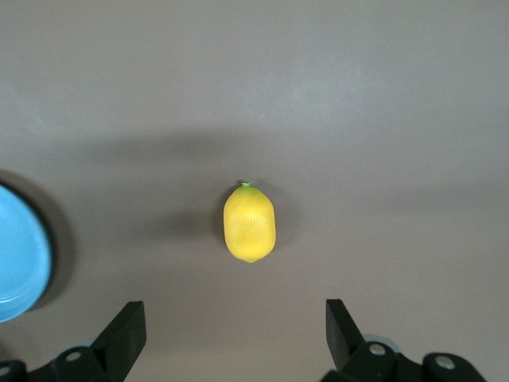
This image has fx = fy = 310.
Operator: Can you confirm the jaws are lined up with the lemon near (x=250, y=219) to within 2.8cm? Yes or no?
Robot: yes
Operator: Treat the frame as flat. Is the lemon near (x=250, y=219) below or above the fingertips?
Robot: above
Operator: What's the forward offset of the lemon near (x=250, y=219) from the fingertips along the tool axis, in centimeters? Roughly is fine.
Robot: 17
